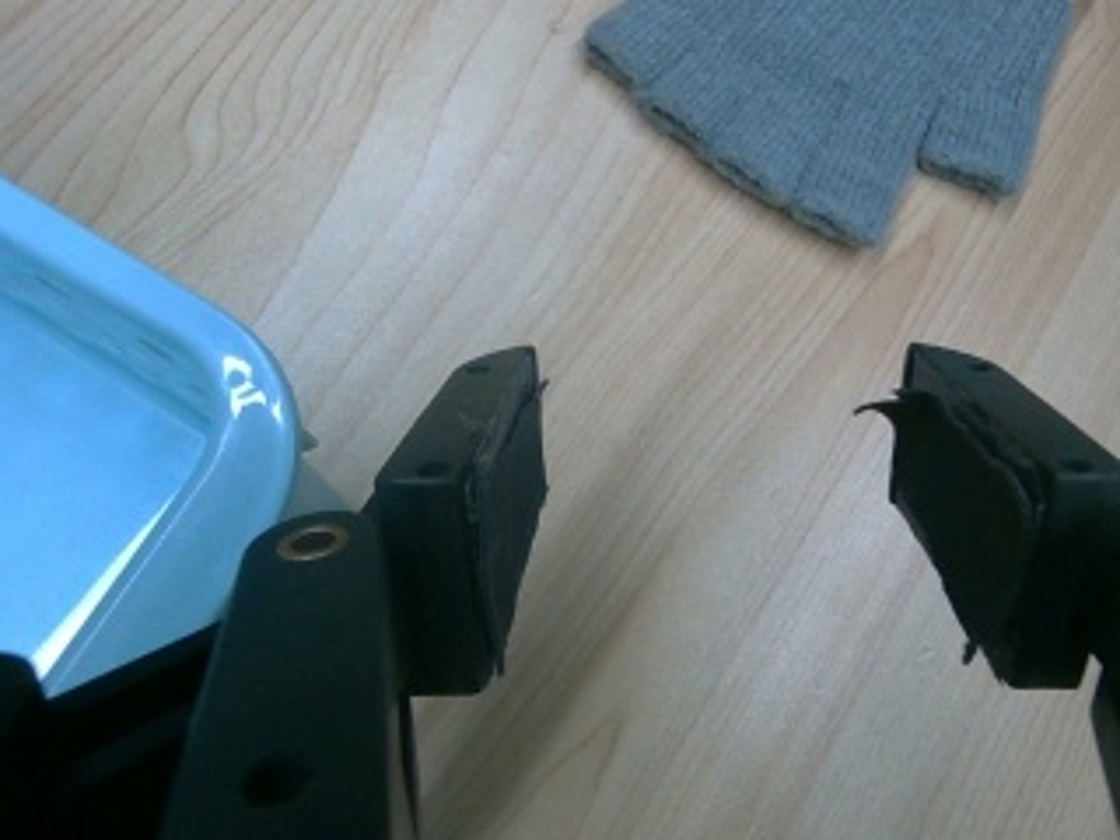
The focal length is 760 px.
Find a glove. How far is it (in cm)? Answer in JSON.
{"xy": [813, 92], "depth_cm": 20.2}
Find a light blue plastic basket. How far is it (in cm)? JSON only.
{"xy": [117, 432], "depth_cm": 15.3}
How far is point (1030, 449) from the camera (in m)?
0.08
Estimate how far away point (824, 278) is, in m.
0.19
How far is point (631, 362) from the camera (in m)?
0.18
